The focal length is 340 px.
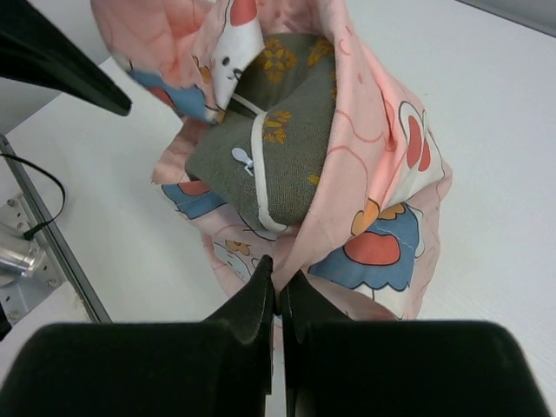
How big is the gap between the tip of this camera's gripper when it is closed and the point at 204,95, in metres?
0.080

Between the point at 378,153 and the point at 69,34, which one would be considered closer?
the point at 378,153

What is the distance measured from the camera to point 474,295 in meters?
0.347

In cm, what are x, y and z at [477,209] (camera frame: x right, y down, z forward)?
(22.1, -0.1, 38.5)

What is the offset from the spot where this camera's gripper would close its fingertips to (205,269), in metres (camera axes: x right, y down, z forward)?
(-0.092, 0.049, 0.271)

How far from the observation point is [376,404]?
0.029 m

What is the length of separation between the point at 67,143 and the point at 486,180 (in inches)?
24.91

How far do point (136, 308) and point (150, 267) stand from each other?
0.053m

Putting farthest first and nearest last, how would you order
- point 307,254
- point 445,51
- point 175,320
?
point 445,51
point 175,320
point 307,254

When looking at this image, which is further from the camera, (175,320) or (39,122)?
(39,122)

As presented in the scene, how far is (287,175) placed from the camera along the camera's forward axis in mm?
114

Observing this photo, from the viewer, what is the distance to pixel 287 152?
0.117 meters

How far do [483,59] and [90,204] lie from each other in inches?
23.82

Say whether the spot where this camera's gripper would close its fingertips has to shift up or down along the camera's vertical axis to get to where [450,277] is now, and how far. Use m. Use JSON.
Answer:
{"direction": "down", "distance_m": 0.047}

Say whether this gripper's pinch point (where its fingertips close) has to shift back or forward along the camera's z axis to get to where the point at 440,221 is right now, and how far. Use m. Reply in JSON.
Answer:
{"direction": "forward", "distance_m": 0.239}

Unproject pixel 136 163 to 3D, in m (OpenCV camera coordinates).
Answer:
(-0.222, -0.072, 0.520)

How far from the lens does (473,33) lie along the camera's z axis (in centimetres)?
50.3

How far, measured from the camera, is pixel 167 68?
155 millimetres

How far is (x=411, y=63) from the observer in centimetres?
50.0

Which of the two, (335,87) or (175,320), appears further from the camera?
(175,320)

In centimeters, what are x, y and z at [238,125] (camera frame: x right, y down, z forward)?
(-1.8, -3.5, 13.9)

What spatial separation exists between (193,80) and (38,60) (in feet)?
0.187

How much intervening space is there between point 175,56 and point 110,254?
14.73 inches

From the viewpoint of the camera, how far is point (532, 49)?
46.9 centimetres

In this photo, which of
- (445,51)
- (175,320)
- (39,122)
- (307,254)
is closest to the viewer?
(307,254)

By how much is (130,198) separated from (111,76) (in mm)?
292

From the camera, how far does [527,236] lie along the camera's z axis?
0.362m
